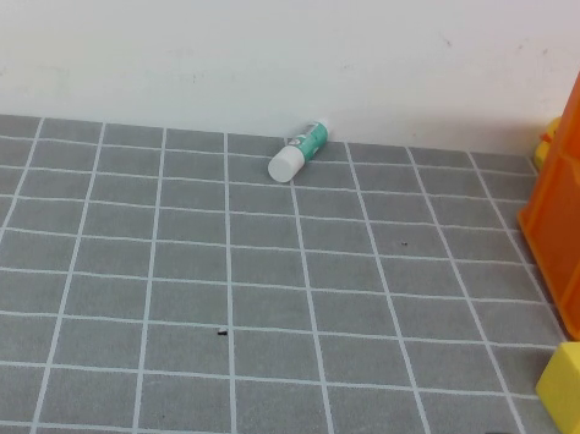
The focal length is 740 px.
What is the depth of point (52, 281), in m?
0.42
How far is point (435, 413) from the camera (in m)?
0.37
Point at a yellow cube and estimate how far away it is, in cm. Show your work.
Position in the image: (559, 388)
Edges: (559, 347), (559, 428)
Size in the image = 428 - 347 = 81 px
Real size ≈ 4.0 cm
Distance = focal length · real size / size in the image = 740 · 4.0 / 81 = 36.5 cm
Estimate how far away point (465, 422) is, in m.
0.37
